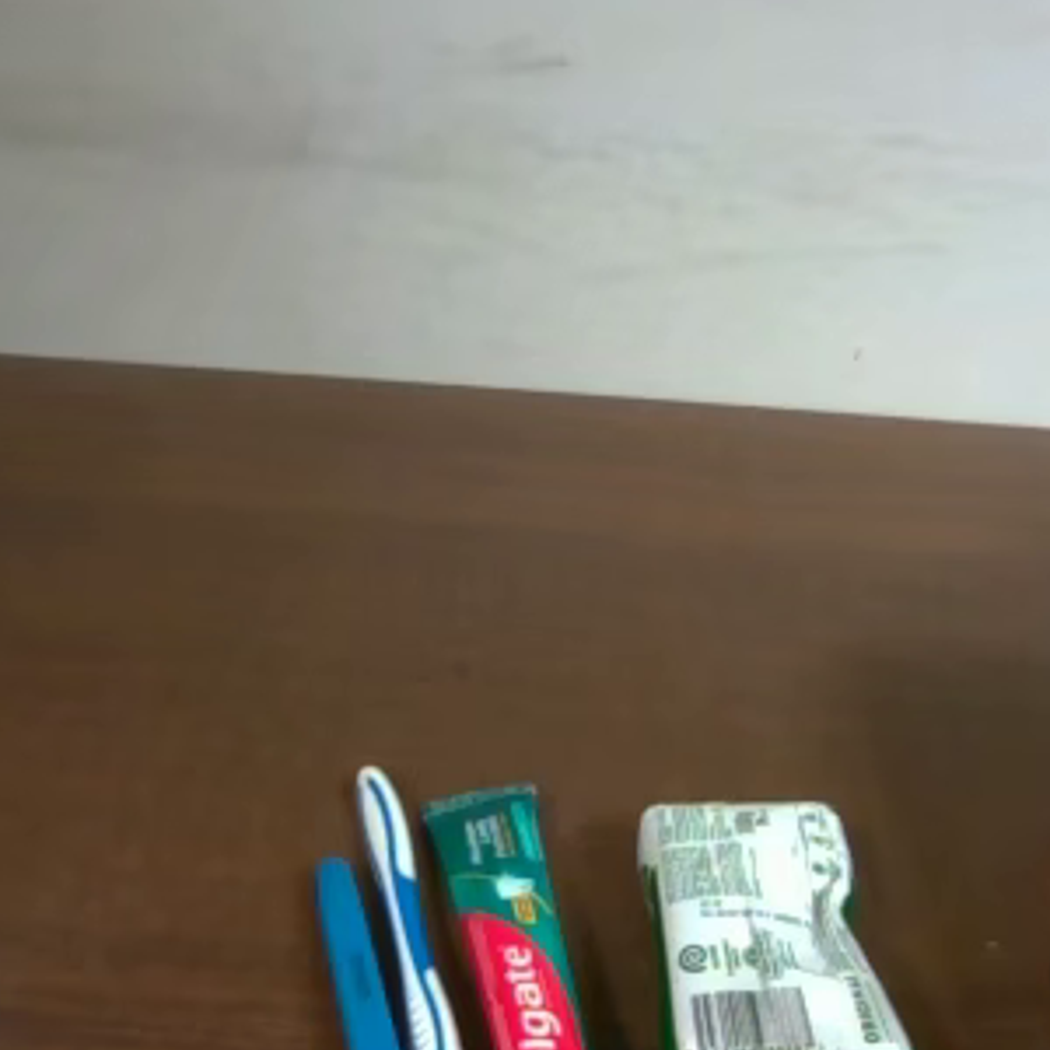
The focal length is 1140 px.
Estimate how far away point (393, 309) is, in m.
0.62
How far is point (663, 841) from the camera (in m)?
0.30
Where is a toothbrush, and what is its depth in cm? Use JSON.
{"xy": [435, 1041], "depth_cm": 26.3}
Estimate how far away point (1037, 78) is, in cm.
54.0
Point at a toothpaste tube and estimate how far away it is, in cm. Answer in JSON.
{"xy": [481, 824], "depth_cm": 32.8}
